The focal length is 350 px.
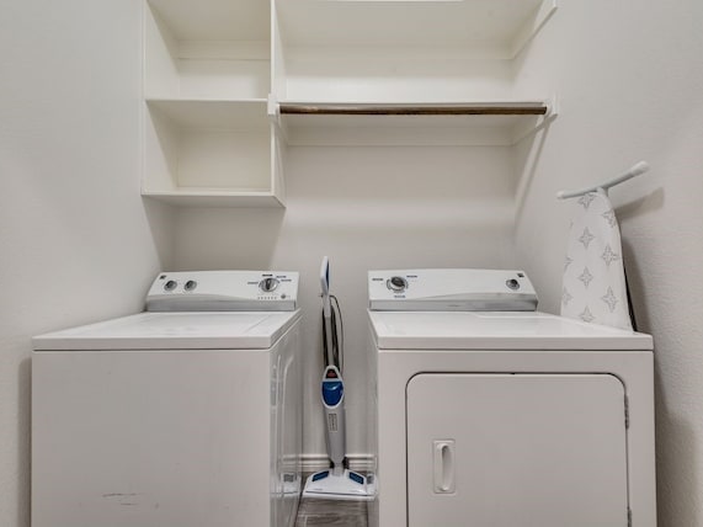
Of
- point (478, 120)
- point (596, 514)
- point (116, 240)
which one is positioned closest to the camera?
point (596, 514)

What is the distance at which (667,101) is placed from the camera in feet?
3.04

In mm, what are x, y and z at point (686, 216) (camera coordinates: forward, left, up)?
(877, -820, 116)

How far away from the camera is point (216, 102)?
1.56 meters

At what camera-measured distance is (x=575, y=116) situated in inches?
52.8

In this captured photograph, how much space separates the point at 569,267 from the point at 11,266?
5.33 feet

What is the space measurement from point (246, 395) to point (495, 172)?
166 cm

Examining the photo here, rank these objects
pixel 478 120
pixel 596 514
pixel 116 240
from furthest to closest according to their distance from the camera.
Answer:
pixel 478 120
pixel 116 240
pixel 596 514

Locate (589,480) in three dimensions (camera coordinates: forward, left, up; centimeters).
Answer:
(83, -55, -50)

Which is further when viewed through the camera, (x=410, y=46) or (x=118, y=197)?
(x=410, y=46)

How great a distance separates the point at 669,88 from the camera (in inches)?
36.4

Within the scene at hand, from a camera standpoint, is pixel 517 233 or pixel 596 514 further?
pixel 517 233

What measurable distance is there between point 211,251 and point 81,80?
0.92m

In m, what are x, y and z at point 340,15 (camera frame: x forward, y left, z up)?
(1.64, 0.05, 1.15)

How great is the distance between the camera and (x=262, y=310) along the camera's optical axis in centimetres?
156

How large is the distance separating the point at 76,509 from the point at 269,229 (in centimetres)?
130

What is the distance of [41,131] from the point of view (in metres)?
0.97

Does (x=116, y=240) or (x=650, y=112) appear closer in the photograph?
(x=650, y=112)

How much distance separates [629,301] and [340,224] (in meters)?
1.25

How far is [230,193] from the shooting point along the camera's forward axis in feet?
5.00

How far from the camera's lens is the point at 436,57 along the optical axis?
6.16ft

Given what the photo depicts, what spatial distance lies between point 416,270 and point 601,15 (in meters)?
1.11

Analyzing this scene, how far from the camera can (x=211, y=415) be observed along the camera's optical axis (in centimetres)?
84
